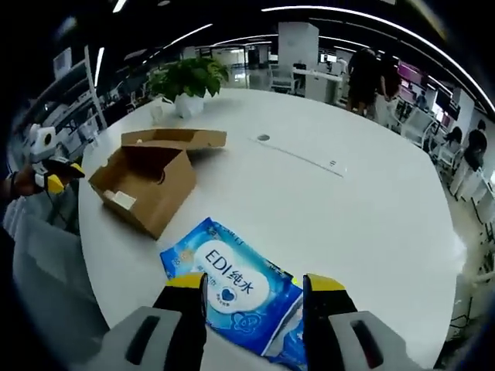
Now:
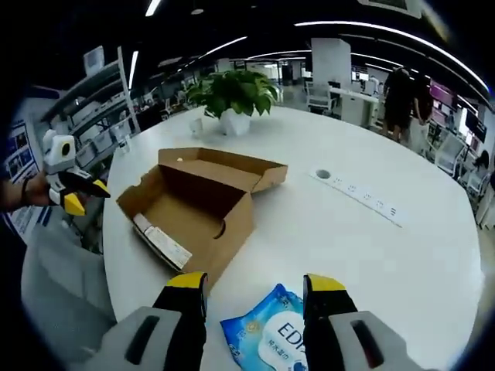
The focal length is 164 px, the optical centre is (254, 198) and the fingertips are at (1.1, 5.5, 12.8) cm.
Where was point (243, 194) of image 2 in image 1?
[179, 152]
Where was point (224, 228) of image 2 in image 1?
[164, 176]
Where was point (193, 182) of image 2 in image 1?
[148, 154]
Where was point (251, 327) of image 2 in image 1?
[185, 256]
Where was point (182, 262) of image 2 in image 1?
[130, 204]
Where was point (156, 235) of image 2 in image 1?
[117, 196]
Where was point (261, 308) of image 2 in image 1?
[191, 237]
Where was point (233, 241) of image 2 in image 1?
[176, 191]
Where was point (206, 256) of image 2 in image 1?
[150, 198]
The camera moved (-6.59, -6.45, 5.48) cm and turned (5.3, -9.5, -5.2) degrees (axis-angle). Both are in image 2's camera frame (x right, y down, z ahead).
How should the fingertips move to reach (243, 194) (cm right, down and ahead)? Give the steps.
Same point in image 1: (179, 152)
Lens distortion: too large to triangulate
Estimated depth ≈ 25.5 cm
Right of the camera = (x − centre x) × depth ÷ focal length = (243 − 254) × 25.5 ÷ 164 = -1.7 cm
Down from the camera = (y − centre y) × depth ÷ focal length = (194 − 198) × 25.5 ÷ 164 = -0.6 cm
Offset = (right, down, depth) − fingertips = (-1.7, -0.6, 25.5) − (1.1, 5.5, 12.8) = (-2.8, -6.1, 12.7) cm
Between the fingers? no
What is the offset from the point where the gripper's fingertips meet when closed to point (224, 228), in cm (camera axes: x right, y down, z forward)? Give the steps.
Same point in image 1: (164, 176)
Lens distortion: too large to triangulate
Estimated depth ≈ 21.6 cm
Right of the camera ≈ -4.1 cm
Down from the camera ≈ 4.0 cm
Offset = (right, down, depth) − fingertips = (-4.1, 4.0, 21.6) − (1.1, 5.5, 12.8) = (-5.2, -1.5, 8.8) cm
Between the fingers? no
